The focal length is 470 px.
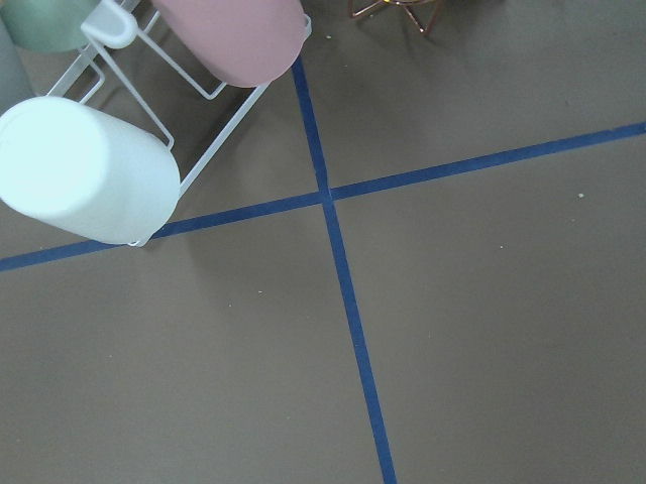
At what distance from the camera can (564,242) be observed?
373 mm

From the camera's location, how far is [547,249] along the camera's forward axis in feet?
1.223

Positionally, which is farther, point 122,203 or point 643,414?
point 643,414

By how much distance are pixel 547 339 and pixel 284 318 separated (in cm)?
20.8

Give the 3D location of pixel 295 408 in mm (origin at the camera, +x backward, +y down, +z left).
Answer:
(-368, 129, 22)

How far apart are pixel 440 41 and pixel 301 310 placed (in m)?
0.246

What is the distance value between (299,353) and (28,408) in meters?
0.219

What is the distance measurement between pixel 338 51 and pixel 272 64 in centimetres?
9.7

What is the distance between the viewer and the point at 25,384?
37.2cm

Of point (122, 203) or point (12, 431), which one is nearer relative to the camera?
point (122, 203)

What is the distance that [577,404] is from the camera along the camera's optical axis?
14.38 inches

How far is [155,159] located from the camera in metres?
0.266

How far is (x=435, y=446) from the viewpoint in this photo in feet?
1.197

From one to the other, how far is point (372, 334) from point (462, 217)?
118 millimetres

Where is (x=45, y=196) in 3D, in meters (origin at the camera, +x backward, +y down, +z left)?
(-0.215, -0.022, 0.127)

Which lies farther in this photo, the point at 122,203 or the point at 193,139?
the point at 193,139

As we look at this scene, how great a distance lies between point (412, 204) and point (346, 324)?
0.109 m

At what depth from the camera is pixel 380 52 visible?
15.12 inches

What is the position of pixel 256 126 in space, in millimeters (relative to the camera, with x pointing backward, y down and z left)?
(-382, -96, 54)

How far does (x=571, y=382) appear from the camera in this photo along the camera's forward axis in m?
0.366

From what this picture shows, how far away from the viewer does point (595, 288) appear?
370 mm
